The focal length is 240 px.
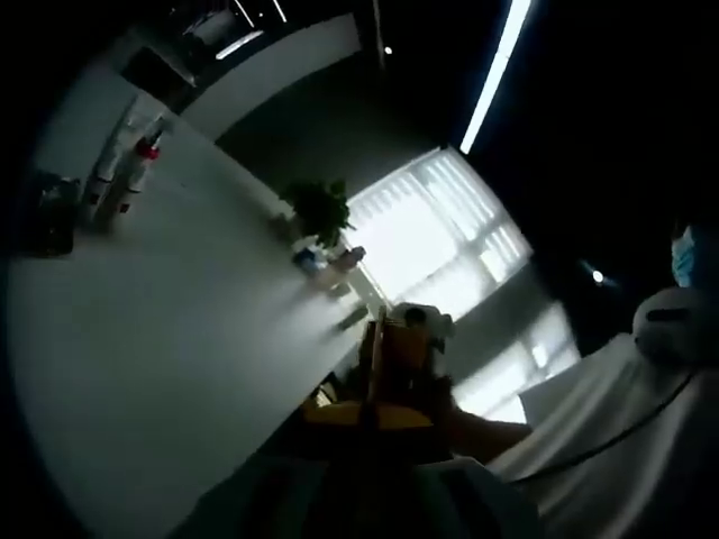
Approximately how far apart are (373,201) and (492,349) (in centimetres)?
199.5

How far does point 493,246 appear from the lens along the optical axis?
2.28m

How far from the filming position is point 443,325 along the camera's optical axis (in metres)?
0.27

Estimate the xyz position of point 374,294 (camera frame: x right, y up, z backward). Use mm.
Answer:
(40, -16, -2254)

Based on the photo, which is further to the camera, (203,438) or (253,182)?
(253,182)

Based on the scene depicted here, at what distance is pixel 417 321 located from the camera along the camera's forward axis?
0.881ft

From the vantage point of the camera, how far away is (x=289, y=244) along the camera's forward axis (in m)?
1.04

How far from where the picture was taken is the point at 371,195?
2422 millimetres

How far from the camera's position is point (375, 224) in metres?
2.40

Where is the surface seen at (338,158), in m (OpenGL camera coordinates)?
(-0.355, 1.503, -2.351)

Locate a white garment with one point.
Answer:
[616,398]

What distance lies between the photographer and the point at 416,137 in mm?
2345

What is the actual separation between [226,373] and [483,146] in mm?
2945

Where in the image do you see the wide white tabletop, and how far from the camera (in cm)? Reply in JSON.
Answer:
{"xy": [169, 337], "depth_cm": 22.5}

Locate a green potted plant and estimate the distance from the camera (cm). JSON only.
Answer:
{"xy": [318, 212], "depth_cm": 103.0}

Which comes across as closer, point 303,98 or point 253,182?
point 253,182

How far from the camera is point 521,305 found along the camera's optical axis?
218.1 cm

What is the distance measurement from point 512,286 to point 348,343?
2.06 meters

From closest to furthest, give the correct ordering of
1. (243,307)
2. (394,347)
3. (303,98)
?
(394,347) < (243,307) < (303,98)

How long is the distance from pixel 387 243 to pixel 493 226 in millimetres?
1208
